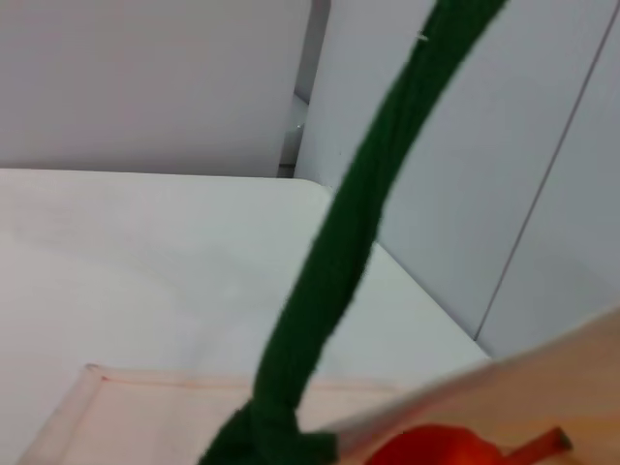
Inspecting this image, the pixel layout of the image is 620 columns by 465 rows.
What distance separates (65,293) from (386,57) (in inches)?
15.35

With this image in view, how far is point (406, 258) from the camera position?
0.589m

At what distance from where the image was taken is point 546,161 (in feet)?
1.441

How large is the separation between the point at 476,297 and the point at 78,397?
0.320 metres

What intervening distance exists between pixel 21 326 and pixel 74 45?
31.2 centimetres

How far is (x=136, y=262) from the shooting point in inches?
19.12

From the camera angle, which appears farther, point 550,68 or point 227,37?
point 227,37

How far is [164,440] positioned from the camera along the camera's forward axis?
0.332 meters

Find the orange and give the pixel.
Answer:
(436,449)

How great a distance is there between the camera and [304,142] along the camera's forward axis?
777 mm

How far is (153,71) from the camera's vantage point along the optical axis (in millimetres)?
630

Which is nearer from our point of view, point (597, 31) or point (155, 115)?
point (597, 31)

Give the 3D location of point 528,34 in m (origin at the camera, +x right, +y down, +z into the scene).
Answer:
(0.162, -0.153, 0.454)

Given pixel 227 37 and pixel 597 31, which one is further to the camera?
pixel 227 37

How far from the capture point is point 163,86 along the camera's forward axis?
644 mm

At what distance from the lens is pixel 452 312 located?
53.0 centimetres

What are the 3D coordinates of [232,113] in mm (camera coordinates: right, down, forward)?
(-101, -144, 705)

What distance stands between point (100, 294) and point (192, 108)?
0.302 meters

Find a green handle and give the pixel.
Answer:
[349, 243]
